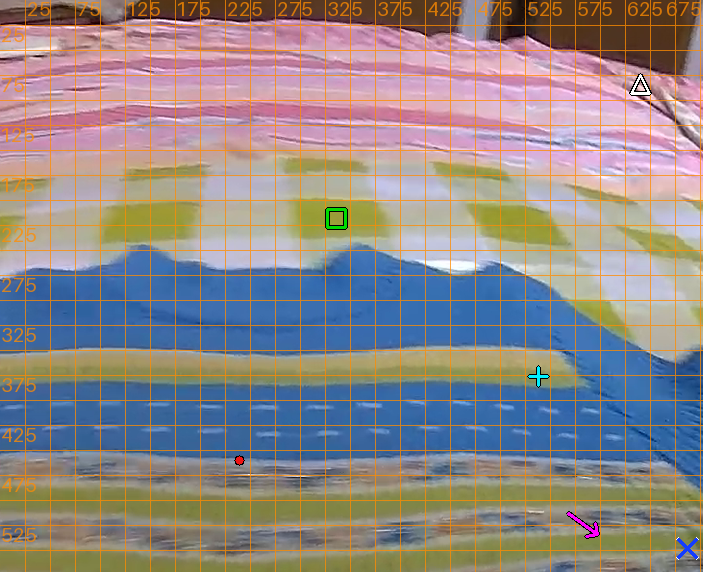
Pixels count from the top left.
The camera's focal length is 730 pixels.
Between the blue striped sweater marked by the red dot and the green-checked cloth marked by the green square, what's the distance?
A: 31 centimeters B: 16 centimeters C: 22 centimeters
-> C
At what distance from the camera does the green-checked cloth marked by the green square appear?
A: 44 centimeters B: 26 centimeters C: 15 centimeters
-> A
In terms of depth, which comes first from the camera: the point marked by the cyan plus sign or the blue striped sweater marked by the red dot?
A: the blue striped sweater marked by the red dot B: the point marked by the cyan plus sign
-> A
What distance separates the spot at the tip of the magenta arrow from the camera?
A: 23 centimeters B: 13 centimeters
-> A
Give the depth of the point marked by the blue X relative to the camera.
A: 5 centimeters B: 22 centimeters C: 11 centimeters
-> B
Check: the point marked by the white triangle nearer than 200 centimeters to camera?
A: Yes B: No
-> A
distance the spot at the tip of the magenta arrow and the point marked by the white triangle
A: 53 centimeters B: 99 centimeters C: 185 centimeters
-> B
